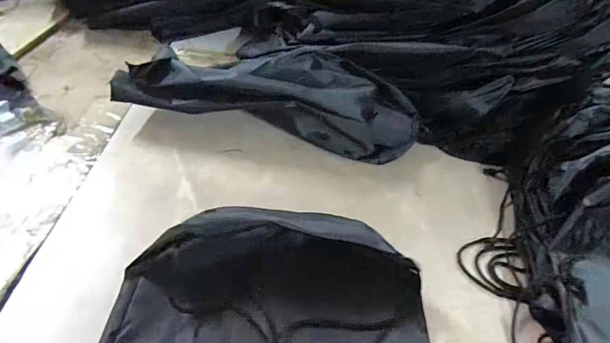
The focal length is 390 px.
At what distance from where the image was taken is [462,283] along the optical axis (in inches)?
16.81

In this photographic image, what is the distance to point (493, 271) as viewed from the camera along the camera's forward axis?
440 mm

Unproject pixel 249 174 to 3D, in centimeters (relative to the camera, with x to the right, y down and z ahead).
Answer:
(-7.5, 0.4, 52.3)

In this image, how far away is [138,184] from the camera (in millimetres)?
479

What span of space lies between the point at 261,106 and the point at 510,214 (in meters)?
0.36

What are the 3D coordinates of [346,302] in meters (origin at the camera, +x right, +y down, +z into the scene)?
(0.041, 0.129, 0.380)

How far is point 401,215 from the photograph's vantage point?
49.2 centimetres

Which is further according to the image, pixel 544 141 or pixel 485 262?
pixel 544 141

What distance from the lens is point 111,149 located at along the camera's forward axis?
1.720 feet

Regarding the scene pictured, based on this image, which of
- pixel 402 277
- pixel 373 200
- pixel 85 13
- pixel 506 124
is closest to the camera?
pixel 402 277

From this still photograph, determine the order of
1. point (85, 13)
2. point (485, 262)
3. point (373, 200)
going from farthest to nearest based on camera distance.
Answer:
point (85, 13), point (373, 200), point (485, 262)

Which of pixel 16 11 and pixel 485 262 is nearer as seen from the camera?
pixel 485 262

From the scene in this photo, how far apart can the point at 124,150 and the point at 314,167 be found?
260 mm

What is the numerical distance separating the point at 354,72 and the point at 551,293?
36.9 centimetres

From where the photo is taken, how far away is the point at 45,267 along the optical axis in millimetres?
390

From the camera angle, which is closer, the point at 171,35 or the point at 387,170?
the point at 387,170

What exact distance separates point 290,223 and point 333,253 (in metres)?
0.05

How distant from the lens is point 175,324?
34.8 centimetres

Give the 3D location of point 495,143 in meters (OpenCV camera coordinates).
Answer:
(0.284, -0.042, 0.577)

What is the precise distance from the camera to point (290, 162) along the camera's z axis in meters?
0.56

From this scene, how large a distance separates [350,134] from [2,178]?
0.43 metres

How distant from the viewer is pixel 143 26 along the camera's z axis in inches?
31.11

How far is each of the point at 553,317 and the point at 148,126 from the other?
55.1 cm
